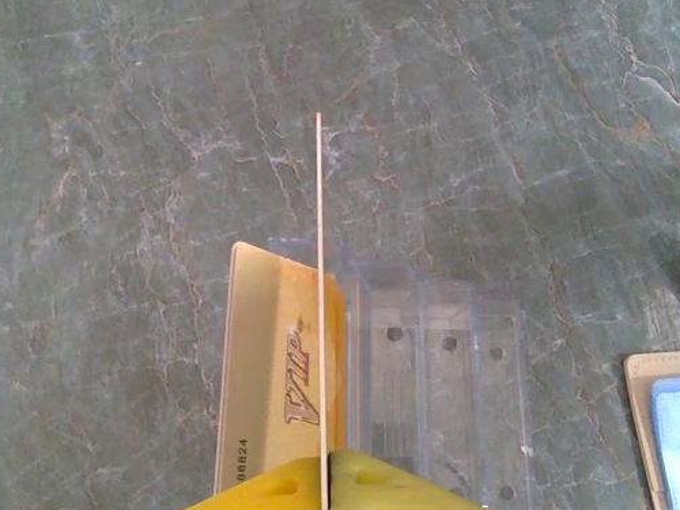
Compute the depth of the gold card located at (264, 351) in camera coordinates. Estimated at 15.8 cm.
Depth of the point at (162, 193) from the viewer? It's roughly 28.9 cm from the lens.
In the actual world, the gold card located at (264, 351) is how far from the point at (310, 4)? It's about 24.8 cm.
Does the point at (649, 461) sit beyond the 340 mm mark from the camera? no
